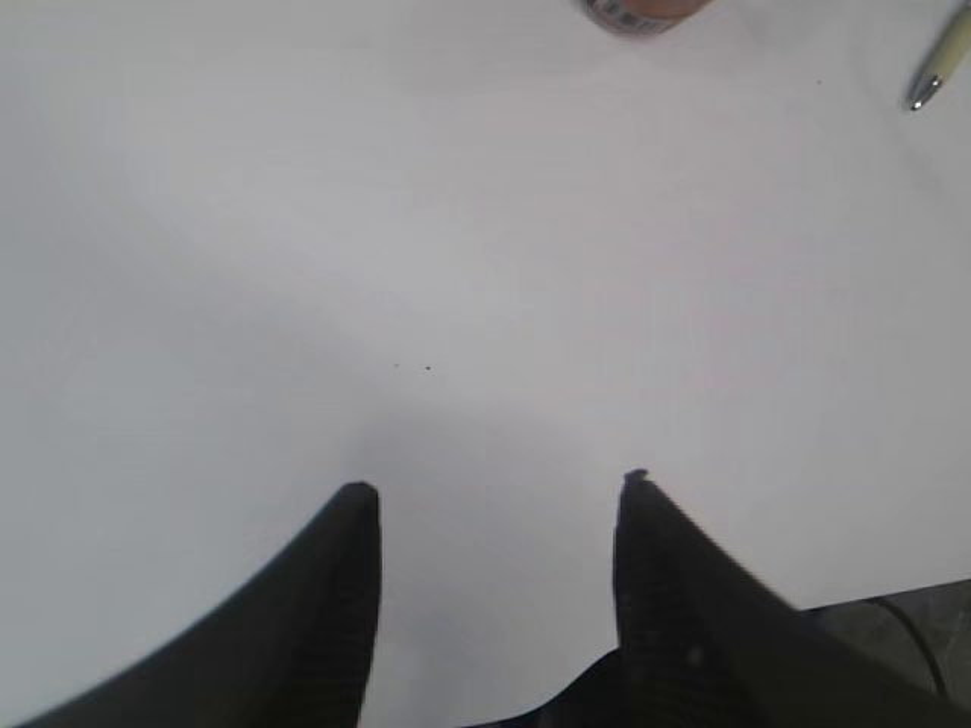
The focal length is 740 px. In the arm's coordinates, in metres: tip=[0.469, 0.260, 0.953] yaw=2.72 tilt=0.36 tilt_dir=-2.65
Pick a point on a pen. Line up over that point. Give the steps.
Pen: pixel (956, 41)
Spot straight below the gripper: (391, 382)
Gap right in the picture ~ 0.252 m
Gap up in the picture ~ 0.148 m
Picture right, in the arm's axes = (cos(yaw), sin(yaw)) = (cos(2.72), sin(2.72)) = (-0.912, 0.409)
Picture up, in the arm's axes = (-sin(yaw), cos(yaw)) = (-0.409, -0.912)
Move = gap right * picture right + gap up * picture up = 0.252 * (-0.912, 0.409) + 0.148 * (-0.409, -0.912) = (-0.290, -0.032) m
New position = tip + move = (0.469, 0.260) + (-0.290, -0.032) = (0.179, 0.228) m
Distance to move = sqrt((-0.290)**2 + (-0.032)**2) = 0.292 m
Already lined up (within 0.02 m)? 0.292 >= 0.02, so no
